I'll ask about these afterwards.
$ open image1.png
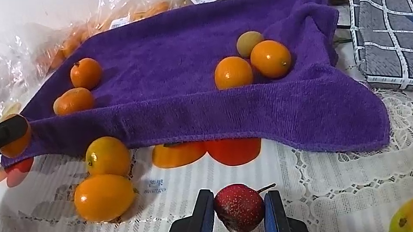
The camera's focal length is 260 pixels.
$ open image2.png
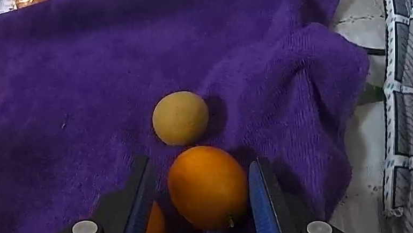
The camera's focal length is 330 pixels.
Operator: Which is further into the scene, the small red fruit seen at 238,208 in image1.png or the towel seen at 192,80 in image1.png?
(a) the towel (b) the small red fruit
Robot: a
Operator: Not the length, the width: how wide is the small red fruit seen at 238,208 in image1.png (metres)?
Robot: 0.022 m
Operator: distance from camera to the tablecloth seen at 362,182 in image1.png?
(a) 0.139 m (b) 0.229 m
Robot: a
